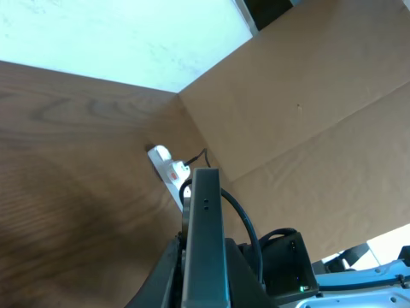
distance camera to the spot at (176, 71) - 0.92 m.
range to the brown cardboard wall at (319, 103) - 0.93 m.
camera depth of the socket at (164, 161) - 0.68 m.
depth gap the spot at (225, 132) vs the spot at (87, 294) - 0.70 m.
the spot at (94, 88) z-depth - 0.65 m.
